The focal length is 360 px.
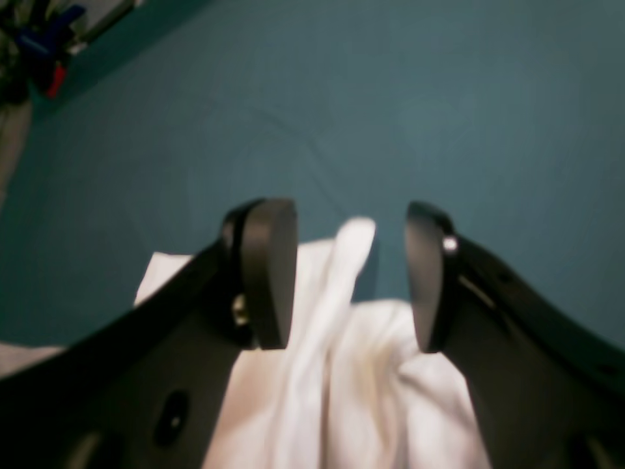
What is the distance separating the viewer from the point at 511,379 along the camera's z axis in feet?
0.209

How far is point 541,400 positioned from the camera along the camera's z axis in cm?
5.6

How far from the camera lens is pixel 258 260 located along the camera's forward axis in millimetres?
84

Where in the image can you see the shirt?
(347, 370)

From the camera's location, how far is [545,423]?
55mm
